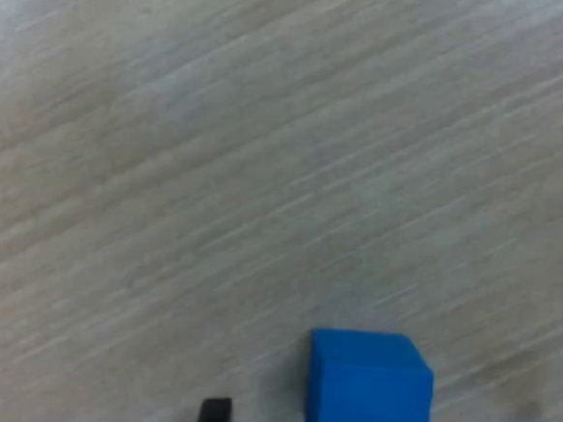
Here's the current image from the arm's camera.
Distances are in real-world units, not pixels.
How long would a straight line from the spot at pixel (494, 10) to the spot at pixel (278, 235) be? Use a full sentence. The 3D distance between the spot at pixel (494, 10) and the spot at pixel (278, 235) comes to 7.8 cm.
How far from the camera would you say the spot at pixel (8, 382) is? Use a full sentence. The distance from the camera to the spot at pixel (8, 382) is 15.5 cm.
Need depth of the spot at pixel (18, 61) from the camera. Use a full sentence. The estimated depth of the spot at pixel (18, 61) from the camera is 14.4 cm.
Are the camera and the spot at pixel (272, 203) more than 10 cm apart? Yes.
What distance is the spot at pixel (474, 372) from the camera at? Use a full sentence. The distance from the camera to the spot at pixel (474, 372) is 16.0 cm.
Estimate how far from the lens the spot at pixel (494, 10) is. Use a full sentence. The depth at the spot at pixel (494, 10) is 14.7 cm.
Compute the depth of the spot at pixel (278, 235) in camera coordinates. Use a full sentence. Seen from the camera, the spot at pixel (278, 235) lies at a depth of 15.3 cm.
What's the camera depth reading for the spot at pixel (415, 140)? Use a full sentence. From where the picture was taken, the spot at pixel (415, 140) is about 15.1 cm away.
